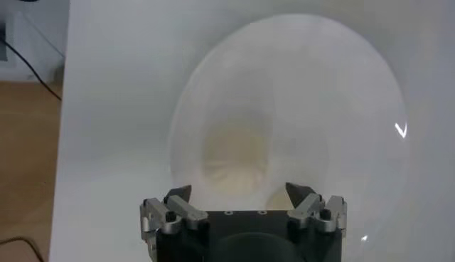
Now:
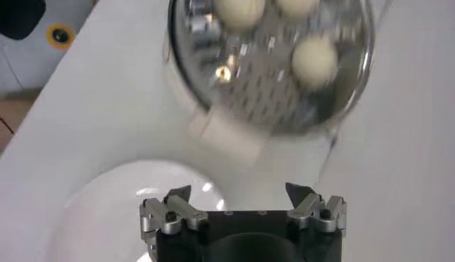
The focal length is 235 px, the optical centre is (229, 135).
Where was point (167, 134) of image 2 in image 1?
out of view
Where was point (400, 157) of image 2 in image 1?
out of view
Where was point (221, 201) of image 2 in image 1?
[382, 63]
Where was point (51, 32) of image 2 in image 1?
out of view
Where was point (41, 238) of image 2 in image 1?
[159, 174]
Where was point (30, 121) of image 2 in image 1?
[77, 10]
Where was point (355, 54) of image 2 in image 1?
out of view
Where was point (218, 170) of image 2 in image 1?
[358, 23]
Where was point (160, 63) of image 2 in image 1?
out of view
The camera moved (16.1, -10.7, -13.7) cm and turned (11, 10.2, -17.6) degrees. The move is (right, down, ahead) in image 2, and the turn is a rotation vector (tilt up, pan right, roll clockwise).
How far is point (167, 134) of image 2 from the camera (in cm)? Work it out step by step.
Same point in image 1: out of view, so can't triangulate
Estimated depth ≈ 44.8 cm
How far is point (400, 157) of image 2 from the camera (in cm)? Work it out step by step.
Same point in image 1: out of view, so can't triangulate
Estimated depth ≈ 44.4 cm
